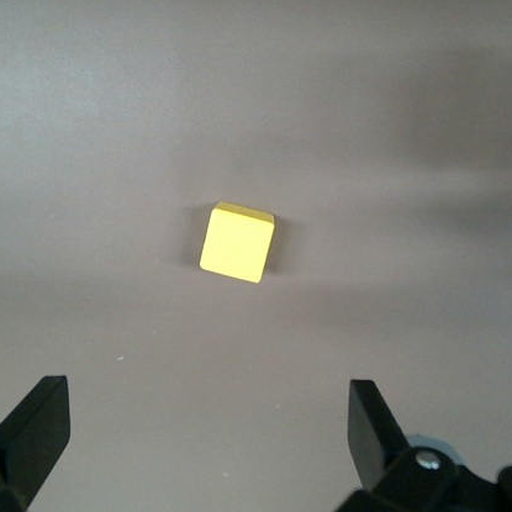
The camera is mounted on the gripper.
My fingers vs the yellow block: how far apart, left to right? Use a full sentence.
To line the gripper up with the yellow block, it needs to move 0.9 cm to the right.

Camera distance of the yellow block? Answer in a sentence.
The distance from the camera to the yellow block comes out to 37.3 cm.

